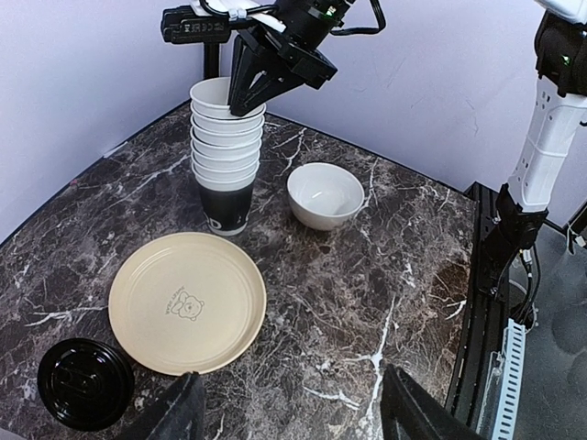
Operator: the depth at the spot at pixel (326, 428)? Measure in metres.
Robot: 0.299 m
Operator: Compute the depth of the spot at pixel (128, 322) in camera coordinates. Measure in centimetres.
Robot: 34.0 cm
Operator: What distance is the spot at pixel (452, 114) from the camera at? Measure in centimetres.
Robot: 57.5 cm
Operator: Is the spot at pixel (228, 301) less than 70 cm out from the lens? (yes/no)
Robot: Yes
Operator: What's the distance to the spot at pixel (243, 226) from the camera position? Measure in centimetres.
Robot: 47.4 cm
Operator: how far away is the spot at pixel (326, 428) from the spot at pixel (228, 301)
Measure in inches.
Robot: 7.8 in
